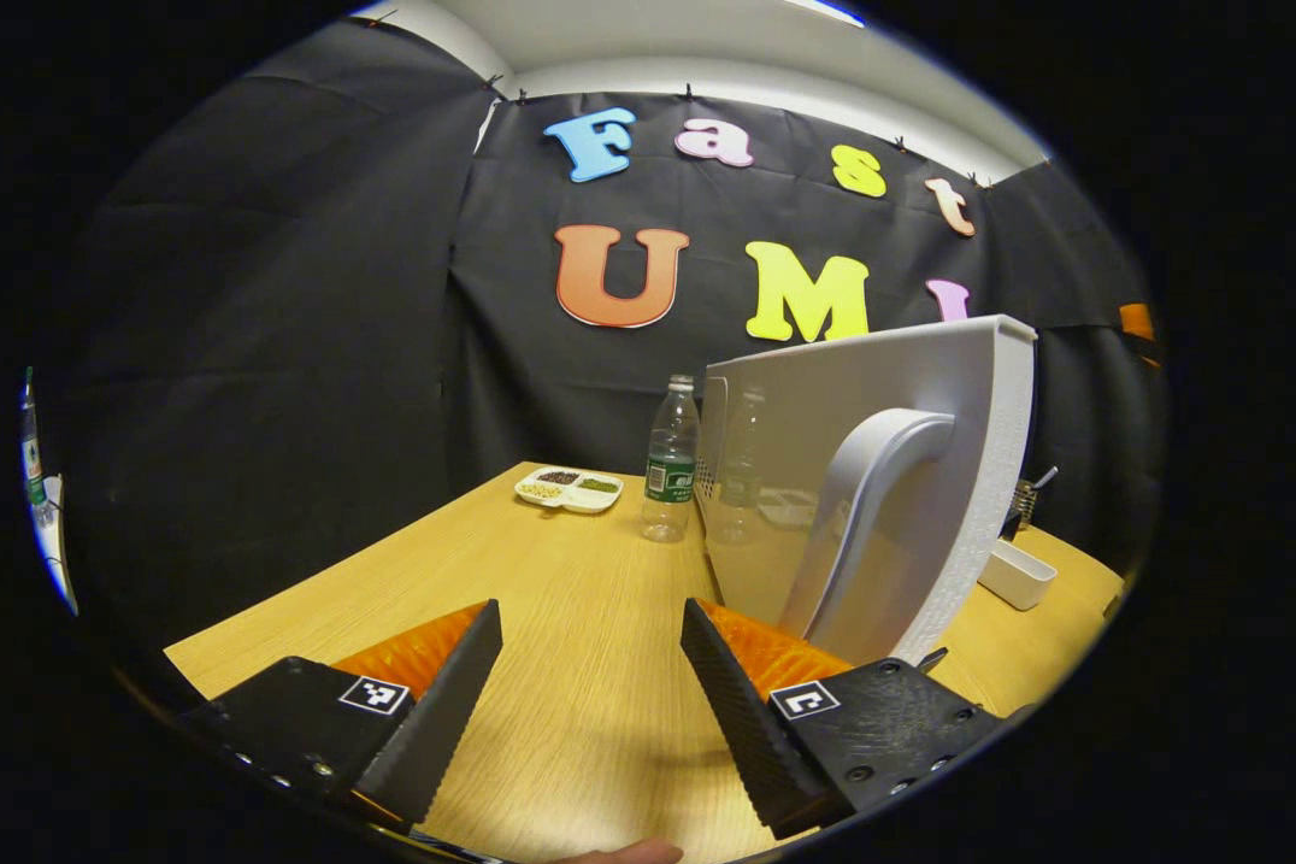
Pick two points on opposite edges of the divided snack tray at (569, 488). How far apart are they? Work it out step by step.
True size: about 15.1 cm
Opposite edges: (520, 480), (619, 499)
Size in pixels = sqrt((619 - 520)^2 + (499 - 480)^2) = 101 px
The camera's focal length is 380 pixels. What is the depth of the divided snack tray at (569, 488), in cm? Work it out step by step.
Depth = focal length * true size / size in pixels = 380 * 15.1 / 101 = 56.8 cm
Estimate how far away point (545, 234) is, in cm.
75.6
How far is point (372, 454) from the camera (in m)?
0.64
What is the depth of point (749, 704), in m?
0.07
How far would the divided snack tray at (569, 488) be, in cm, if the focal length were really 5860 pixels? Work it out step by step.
Depth = focal length * true size / size in pixels = 5860 * 15.1 / 101 = 876.1 cm
